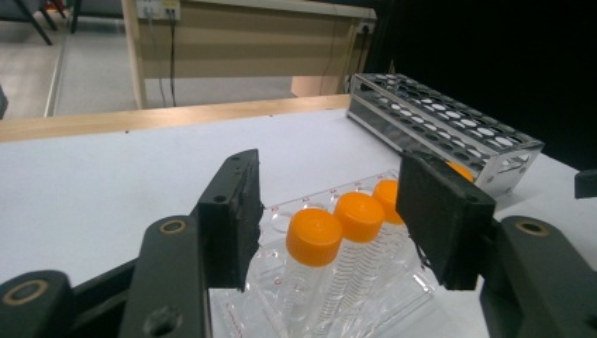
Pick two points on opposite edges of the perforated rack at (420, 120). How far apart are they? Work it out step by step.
Actual size ≈ 26.0 cm
Edge pixels: (351, 88), (524, 172)
Size in pixels = sqrt((524 - 351)^2 + (172 - 88)^2) = 192 px
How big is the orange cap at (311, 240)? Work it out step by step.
Actual size ≈ 2.2 cm
Edge pixels: (304, 264), (322, 211)
Size in pixels = sqrt((322 - 304)^2 + (264 - 211)^2) = 56 px
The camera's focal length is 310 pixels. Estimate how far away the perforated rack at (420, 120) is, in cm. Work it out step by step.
Depth = focal length * actual size / size in pixels = 310 * 26.0 / 192 = 42.0 cm
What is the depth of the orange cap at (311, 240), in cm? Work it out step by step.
Depth = focal length * actual size / size in pixels = 310 * 2.2 / 56 = 12.2 cm
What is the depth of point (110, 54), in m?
2.71
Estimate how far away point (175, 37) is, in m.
1.41
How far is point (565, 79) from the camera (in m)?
0.91
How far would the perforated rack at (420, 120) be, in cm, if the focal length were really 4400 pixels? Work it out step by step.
Depth = focal length * actual size / size in pixels = 4400 * 26.0 / 192 = 595.8 cm
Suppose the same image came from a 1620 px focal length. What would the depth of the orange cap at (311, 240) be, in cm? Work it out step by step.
Depth = focal length * actual size / size in pixels = 1620 * 2.2 / 56 = 63.6 cm
